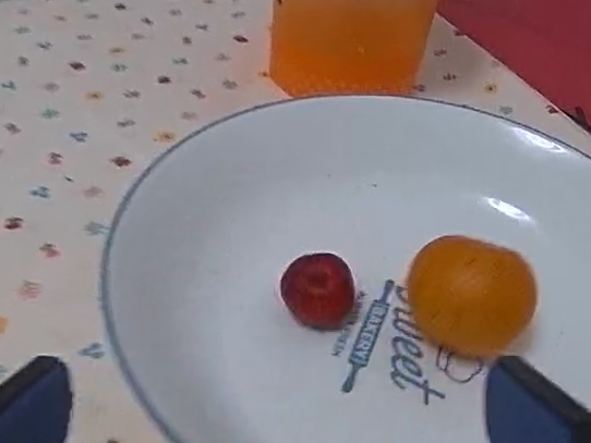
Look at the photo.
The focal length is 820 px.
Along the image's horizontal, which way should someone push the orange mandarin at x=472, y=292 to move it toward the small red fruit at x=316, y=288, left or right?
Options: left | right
left

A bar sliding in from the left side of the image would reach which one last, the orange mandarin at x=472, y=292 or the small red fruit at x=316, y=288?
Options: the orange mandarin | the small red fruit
the orange mandarin

